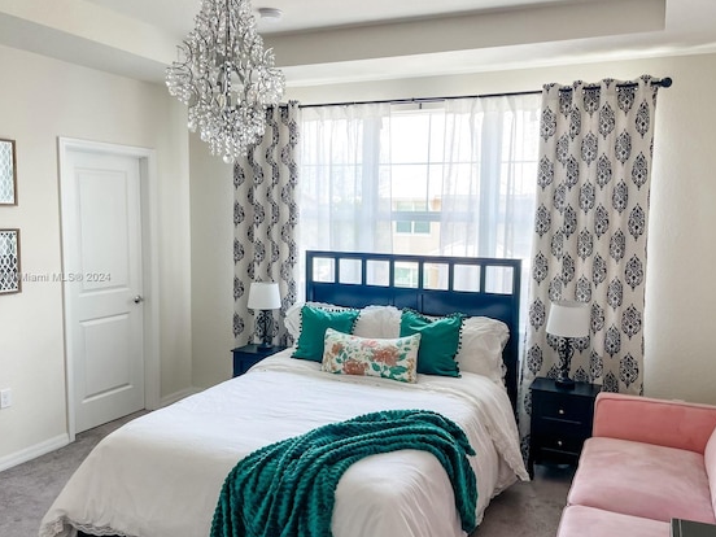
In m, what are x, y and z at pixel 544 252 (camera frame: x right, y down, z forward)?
(1.17, -0.10, 3.78)

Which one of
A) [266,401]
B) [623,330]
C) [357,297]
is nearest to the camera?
[266,401]

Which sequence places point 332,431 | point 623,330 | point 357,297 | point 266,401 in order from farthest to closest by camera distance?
point 357,297, point 623,330, point 266,401, point 332,431

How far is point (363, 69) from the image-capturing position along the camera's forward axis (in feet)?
13.0

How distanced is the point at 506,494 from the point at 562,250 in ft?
4.92

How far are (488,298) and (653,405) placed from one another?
1.20 metres

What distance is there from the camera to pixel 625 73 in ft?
12.0

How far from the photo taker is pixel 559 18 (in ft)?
10.7

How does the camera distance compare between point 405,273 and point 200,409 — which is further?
point 405,273

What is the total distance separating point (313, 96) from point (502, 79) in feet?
4.64

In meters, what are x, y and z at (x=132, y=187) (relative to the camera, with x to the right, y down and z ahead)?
(-1.70, -0.61, 4.54)

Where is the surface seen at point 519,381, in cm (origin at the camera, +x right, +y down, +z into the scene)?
(106, 75, 393)

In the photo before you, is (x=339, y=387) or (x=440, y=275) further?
(x=440, y=275)

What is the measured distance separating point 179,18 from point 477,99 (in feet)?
6.34

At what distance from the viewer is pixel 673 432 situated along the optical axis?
293 cm

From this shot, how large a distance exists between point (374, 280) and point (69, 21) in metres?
2.44

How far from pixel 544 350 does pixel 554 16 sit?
6.50 feet

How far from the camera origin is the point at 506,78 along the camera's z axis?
13.0ft

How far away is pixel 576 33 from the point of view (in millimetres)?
3242

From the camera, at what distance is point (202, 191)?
4915 millimetres

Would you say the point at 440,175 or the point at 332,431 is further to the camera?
the point at 440,175

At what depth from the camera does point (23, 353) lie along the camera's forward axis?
12.2 ft

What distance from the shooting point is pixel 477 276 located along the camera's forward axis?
401cm
